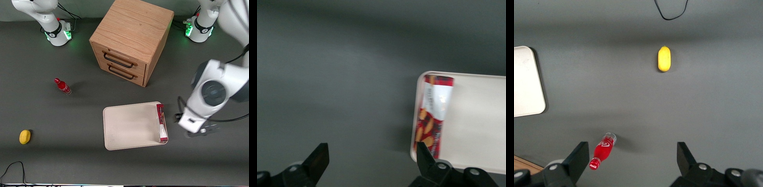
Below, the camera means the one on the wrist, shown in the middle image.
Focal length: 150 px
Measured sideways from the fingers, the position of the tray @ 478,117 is 27.2cm right.
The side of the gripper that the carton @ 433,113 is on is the right.
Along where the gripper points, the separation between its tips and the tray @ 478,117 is 23.4cm.
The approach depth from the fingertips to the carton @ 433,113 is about 20.3cm.
